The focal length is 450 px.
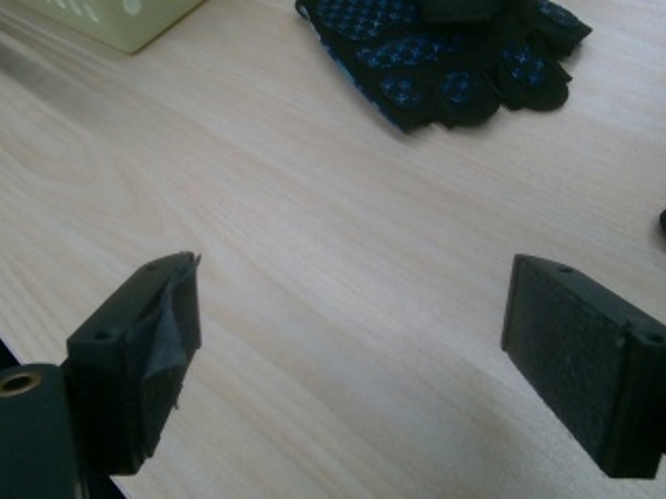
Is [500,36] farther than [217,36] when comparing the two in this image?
No

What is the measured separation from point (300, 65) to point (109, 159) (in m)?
0.094

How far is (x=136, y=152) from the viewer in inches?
7.40

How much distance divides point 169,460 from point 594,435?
10.3 centimetres

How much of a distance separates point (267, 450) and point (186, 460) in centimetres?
2.3

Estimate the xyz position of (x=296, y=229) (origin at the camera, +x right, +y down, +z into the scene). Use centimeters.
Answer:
(-1.3, -0.7, 15.7)

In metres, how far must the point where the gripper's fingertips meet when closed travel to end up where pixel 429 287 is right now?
0.039

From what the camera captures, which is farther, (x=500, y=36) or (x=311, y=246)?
(x=500, y=36)

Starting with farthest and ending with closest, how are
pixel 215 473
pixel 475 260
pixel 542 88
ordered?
pixel 542 88
pixel 475 260
pixel 215 473

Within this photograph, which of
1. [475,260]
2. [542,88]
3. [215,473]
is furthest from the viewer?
[542,88]

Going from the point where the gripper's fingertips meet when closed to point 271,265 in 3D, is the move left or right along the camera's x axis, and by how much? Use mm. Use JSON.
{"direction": "left", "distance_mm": 24}

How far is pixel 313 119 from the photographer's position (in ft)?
0.607

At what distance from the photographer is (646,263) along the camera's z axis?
0.450 feet

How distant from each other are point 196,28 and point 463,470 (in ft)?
0.759

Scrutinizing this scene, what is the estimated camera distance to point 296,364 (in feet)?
0.433

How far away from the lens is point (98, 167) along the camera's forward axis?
18.6cm

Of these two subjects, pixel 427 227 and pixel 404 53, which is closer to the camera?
pixel 427 227

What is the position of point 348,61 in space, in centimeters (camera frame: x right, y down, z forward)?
(0.6, -7.7, 18.5)

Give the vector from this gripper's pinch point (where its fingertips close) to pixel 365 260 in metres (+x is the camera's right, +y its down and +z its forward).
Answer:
(0.007, -0.003, 0.035)

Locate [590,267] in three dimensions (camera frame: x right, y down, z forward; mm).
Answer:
(76, 5, 138)

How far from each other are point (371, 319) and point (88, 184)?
0.428ft

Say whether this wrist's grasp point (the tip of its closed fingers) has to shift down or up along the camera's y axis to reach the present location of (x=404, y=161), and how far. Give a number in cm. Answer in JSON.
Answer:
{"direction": "up", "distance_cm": 3.9}

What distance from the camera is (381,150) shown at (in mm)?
172

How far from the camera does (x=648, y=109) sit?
0.168 metres

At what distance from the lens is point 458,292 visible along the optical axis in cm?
13.8

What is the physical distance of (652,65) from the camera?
0.589 feet
